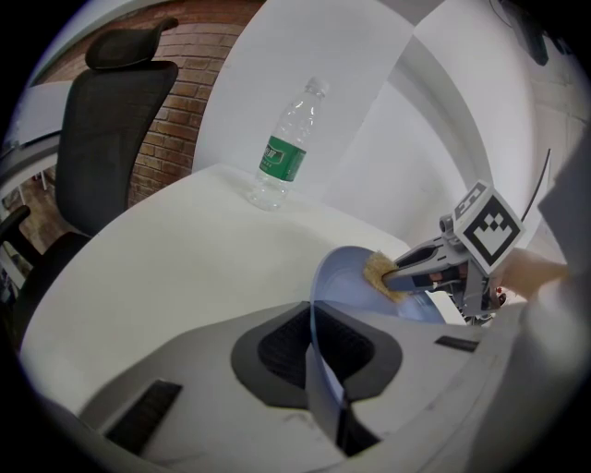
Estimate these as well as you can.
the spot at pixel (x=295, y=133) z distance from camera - 0.176 m
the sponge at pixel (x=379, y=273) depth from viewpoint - 0.192 m
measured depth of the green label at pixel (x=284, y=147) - 0.178 m
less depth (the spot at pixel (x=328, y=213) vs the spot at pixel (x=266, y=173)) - The spot at pixel (x=266, y=173)
